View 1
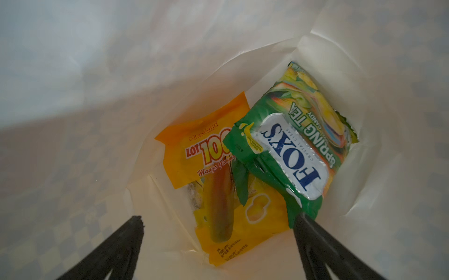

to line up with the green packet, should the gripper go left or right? right
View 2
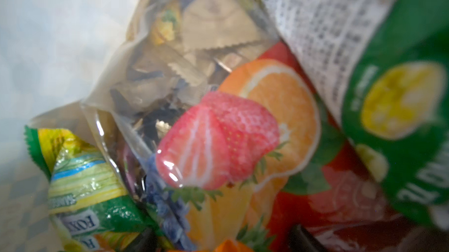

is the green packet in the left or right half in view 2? left
